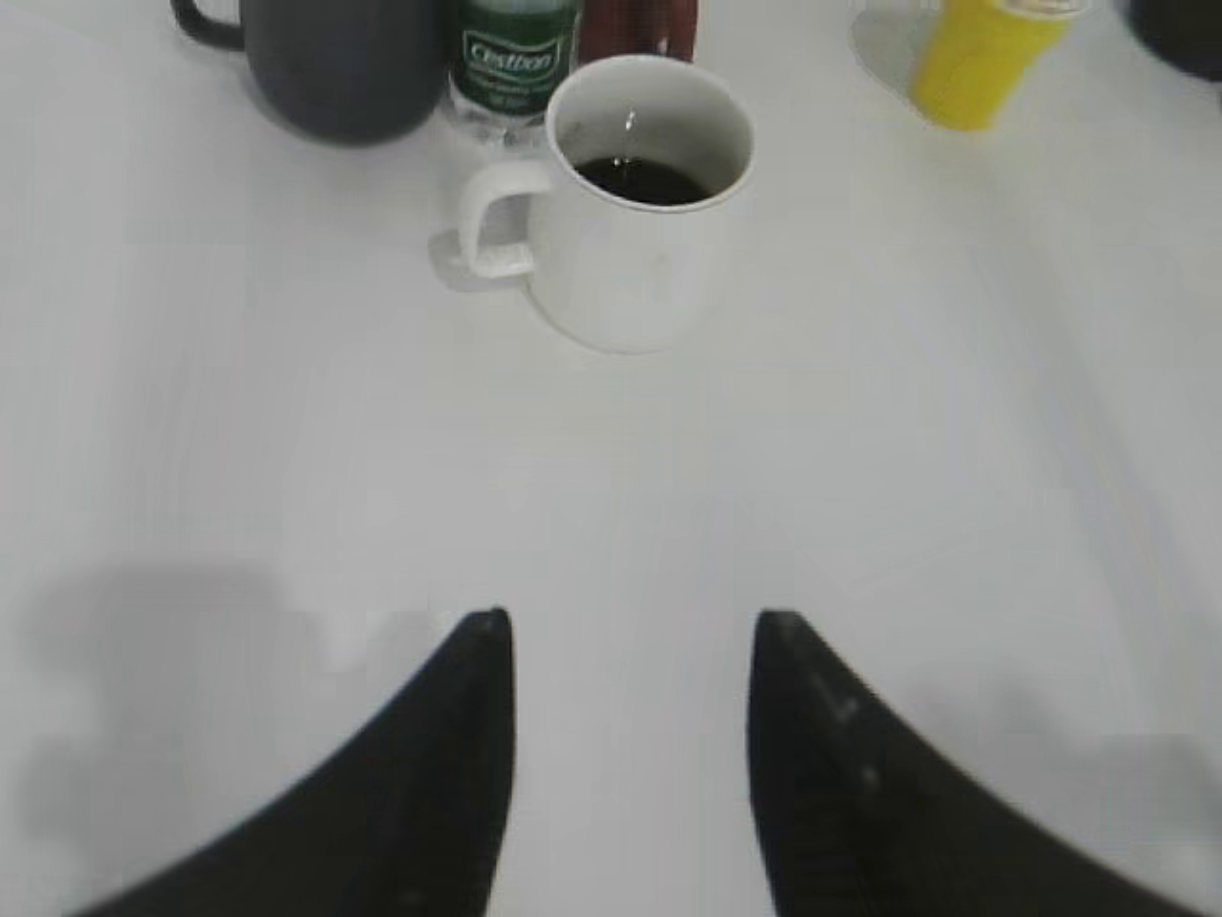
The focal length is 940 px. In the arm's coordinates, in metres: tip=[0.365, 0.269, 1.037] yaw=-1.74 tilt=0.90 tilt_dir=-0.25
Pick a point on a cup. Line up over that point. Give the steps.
Cup: at (617, 258)
Spot straight below the gripper: (553, 871)
Offset right in the picture ≈ 0.013 m
Offset up in the picture ≈ 0.202 m
Picture right, in the arm's axes = (cos(yaw), sin(yaw)) = (cos(-1.74), sin(-1.74)) = (-0.168, -0.986)
Picture up, in the arm's axes = (-sin(yaw), cos(yaw)) = (0.986, -0.168)
Move = offset right × picture right + offset up × picture up = 0.013 × (-0.168, -0.986) + 0.202 × (0.986, -0.168) = (0.197, -0.047) m
Goal = tip + move = (0.365, 0.269) + (0.197, -0.047) = (0.562, 0.222) m
Distance to move = √(0.197² + (-0.047)²) = 0.203 m
Already lined up (within 0.02 m)? 0.203 ≥ 0.02, so no
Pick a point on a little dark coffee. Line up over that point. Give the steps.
Little dark coffee: at (634, 180)
Spot straight below the gripper: (553, 871)
Offset right in the picture ≈ 0.024 m
Offset up in the picture ≈ 0.271 m
Picture right, in the arm's axes = (cos(yaw), sin(yaw)) = (cos(-1.74), sin(-1.74)) = (-0.168, -0.986)
Picture up, in the arm's axes = (-sin(yaw), cos(yaw)) = (0.986, -0.168)
Move = offset right × picture right + offset up × picture up = 0.024 × (-0.168, -0.986) + 0.271 × (0.986, -0.168) = (0.263, -0.069) m
Goal = tip + move = (0.365, 0.269) + (0.263, -0.069) = (0.628, 0.200) m
Distance to move = √(0.263² + (-0.069)²) = 0.272 m
Already lined up (within 0.02 m)? 0.272 ≥ 0.02, so no
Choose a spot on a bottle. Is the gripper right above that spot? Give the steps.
Bottle: at (516, 46)
Spot straight below the gripper: (553, 871)
Offset right in the picture ≈ -0.031 m
Offset up in the picture ≈ 0.309 m
Picture right, in the arm's axes = (cos(yaw), sin(yaw)) = (cos(-1.74), sin(-1.74)) = (-0.168, -0.986)
Picture up, in the arm's axes = (-sin(yaw), cos(yaw)) = (0.986, -0.168)
Move = offset right × picture right + offset up × picture up = -0.031 × (-0.168, -0.986) + 0.309 × (0.986, -0.168) = (0.310, -0.021) m
Goal = tip + move = (0.365, 0.269) + (0.310, -0.021) = (0.675, 0.248) m
Distance to move = √(0.310² + (-0.021)²) = 0.311 m
Lined up (within 0.02 m)? 0.311 ≥ 0.02, so no
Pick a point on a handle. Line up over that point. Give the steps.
Handle: at (506, 180)
Spot straight below the gripper: (553, 871)
Offset right in the picture ≈ -0.030 m
Offset up in the picture ≈ 0.223 m
Picture right, in the arm's axes = (cos(yaw), sin(yaw)) = (cos(-1.74), sin(-1.74)) = (-0.168, -0.986)
Picture up, in the arm's axes = (-sin(yaw), cos(yaw)) = (0.986, -0.168)
Move = offset right × picture right + offset up × picture up = -0.030 × (-0.168, -0.986) + 0.223 × (0.986, -0.168) = (0.225, -0.008) m
Goal = tip + move = (0.365, 0.269) + (0.225, -0.008) = (0.590, 0.261) m
Distance to move = √(0.225² + (-0.008)²) = 0.225 m
Already lined up (within 0.02 m)? 0.225 ≥ 0.02, so no
